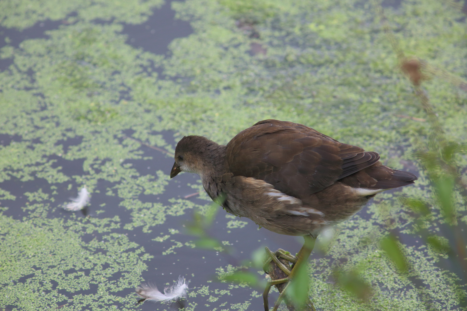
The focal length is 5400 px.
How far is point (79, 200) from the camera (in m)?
6.021
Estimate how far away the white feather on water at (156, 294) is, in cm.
590.4
